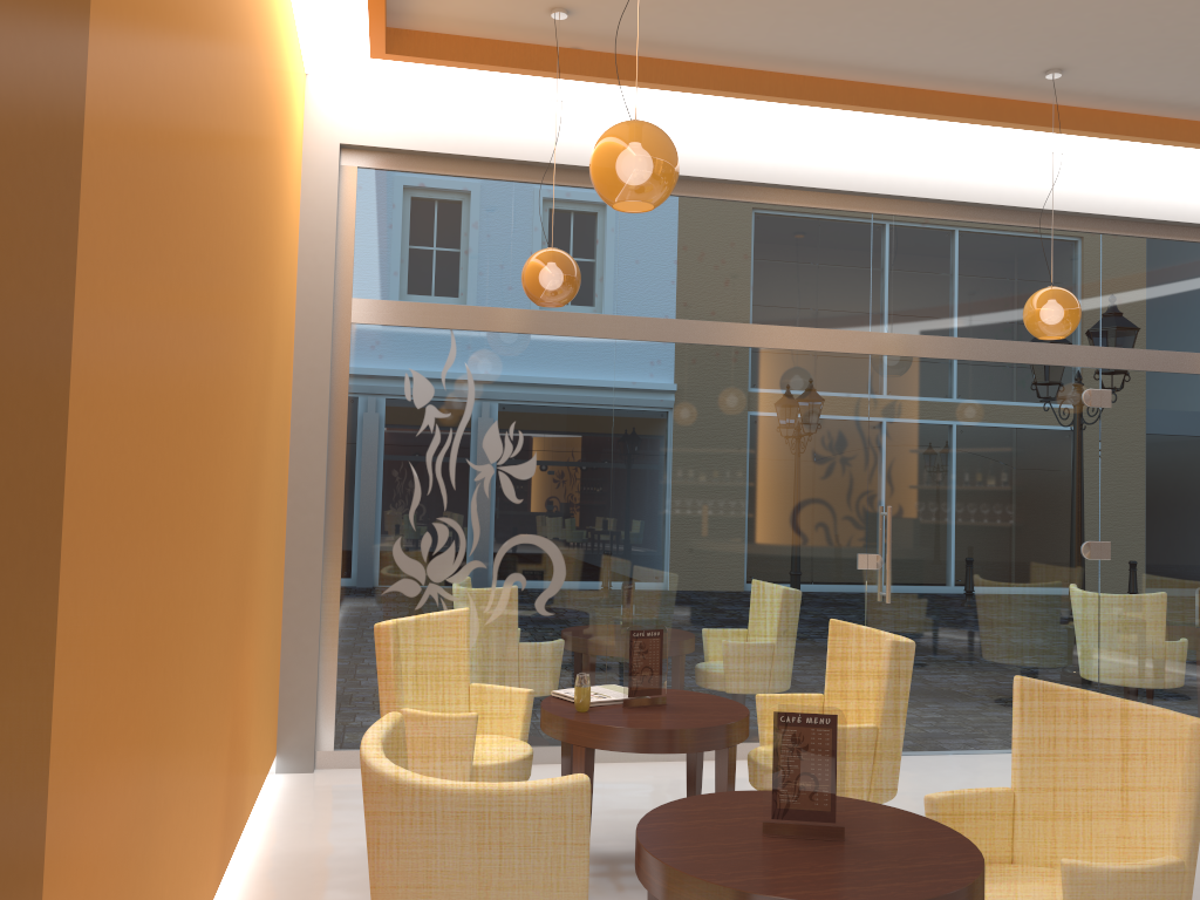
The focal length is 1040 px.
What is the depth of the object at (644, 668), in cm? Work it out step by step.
Endpoints: (645, 629), (644, 706)
Real span ≈ 32.3 cm
Span in the image = √((645 - 644)² + (706 - 629)²) = 77 px
Depth = focal length × real span / span in the image = 1040 × 32.3 / 77 = 436.3 cm
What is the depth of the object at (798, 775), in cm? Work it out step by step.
Endpoints: (808, 713), (803, 837)
Real span ≈ 32.3 cm
Span in the image = √((808 - 803)² + (837 - 713)²) = 124 px
Depth = focal length × real span / span in the image = 1040 × 32.3 / 124 = 270.9 cm
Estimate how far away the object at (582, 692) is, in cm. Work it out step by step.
Endpoints: (583, 672), (583, 712)
Real span ≈ 16.5 cm
Span in the image = 712 - 672 = 40 px
Depth = focal length × real span / span in the image = 1040 × 16.5 / 40 = 429.0 cm
